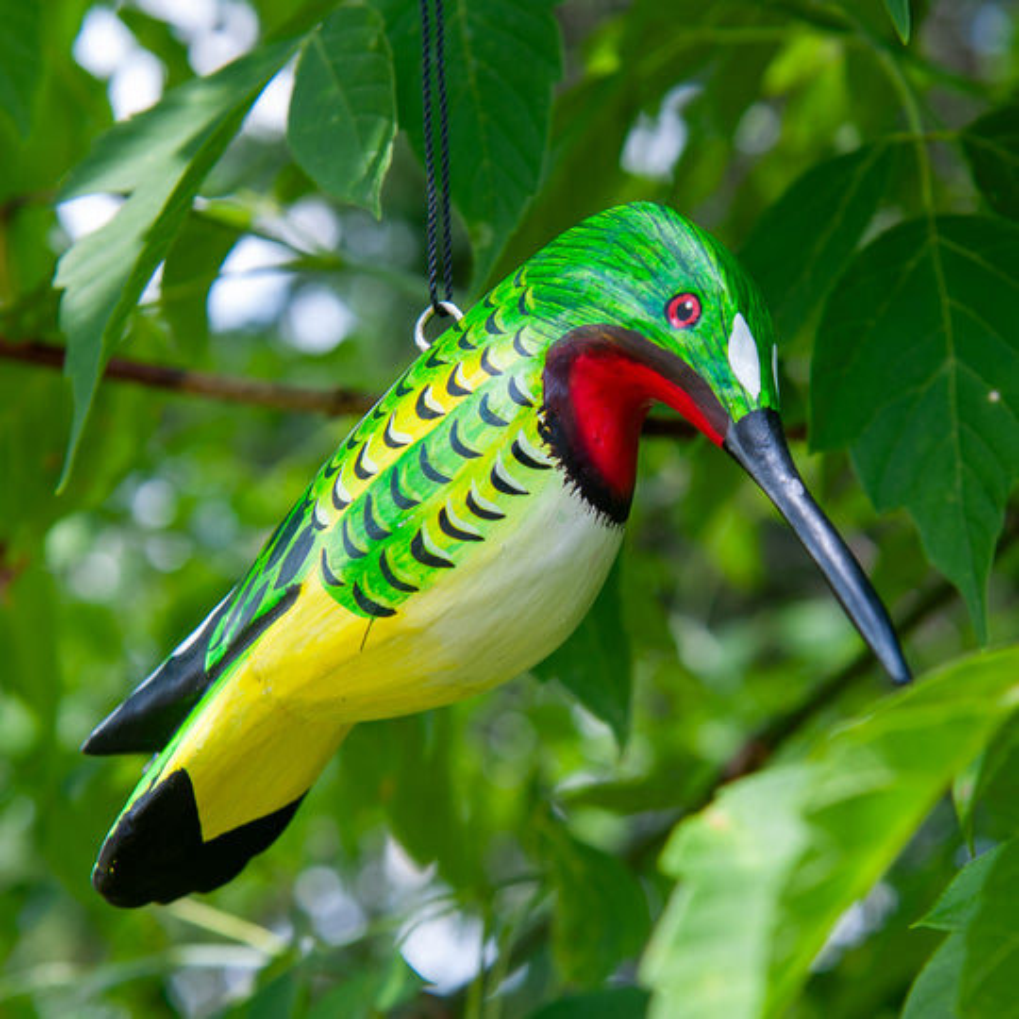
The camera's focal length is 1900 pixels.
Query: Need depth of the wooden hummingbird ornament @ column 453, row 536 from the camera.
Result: It's 30.7 cm away.
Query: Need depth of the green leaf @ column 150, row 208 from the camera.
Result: It's 36.5 cm away.
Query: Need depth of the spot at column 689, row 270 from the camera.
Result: It's 31.2 cm away.
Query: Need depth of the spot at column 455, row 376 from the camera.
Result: It's 31.7 cm away.
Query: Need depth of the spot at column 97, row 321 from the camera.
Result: It's 35.4 cm away.
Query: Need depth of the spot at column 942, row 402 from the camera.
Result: It's 38.0 cm away.
